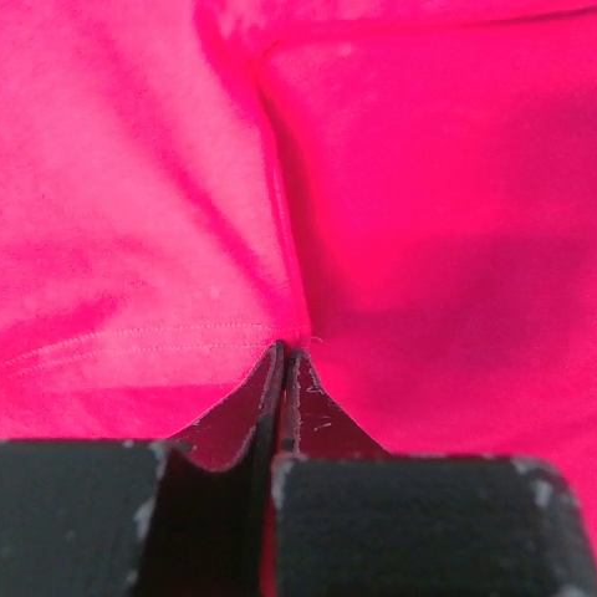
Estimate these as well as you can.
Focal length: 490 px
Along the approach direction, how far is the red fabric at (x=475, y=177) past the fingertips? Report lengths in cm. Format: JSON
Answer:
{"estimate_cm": 4.6}
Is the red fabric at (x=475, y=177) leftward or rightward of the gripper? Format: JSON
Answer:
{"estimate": "right"}
